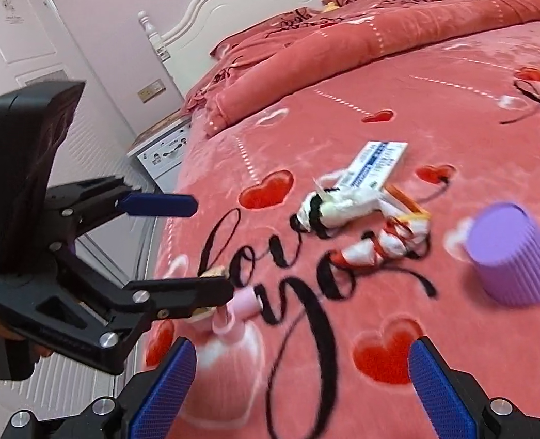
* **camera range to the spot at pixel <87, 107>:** 4.7 ft
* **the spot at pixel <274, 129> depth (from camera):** 2.1 ft
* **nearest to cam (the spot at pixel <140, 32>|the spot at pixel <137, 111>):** The spot at pixel <140, 32>
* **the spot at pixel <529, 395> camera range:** 0.4 ft
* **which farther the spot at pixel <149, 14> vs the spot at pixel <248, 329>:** The spot at pixel <149, 14>
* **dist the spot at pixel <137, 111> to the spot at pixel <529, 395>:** 7.2 ft
